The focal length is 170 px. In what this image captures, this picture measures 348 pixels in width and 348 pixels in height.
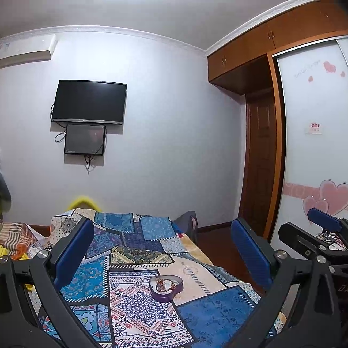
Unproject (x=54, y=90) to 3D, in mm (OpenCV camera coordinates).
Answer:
(-1187, -843, 1171)

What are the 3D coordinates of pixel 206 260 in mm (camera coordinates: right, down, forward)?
(171, 437, 746)

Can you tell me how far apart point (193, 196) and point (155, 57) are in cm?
174.7

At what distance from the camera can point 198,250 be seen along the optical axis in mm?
827

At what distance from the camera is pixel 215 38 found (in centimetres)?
151.1

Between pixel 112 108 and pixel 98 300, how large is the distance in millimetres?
1522

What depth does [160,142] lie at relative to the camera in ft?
5.688

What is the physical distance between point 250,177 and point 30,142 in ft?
8.792

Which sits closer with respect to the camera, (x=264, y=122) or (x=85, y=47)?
(x=85, y=47)

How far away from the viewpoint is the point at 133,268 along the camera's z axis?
484 mm

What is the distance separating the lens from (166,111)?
1729 millimetres

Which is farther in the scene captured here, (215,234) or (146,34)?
(215,234)

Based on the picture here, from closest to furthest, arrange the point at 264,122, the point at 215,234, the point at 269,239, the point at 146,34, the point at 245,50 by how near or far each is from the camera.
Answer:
the point at 269,239, the point at 245,50, the point at 146,34, the point at 264,122, the point at 215,234

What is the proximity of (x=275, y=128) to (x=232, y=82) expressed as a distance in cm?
80.8

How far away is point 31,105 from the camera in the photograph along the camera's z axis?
42.37 inches

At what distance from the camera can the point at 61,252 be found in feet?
0.227

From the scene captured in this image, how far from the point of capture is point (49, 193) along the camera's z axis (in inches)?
50.29
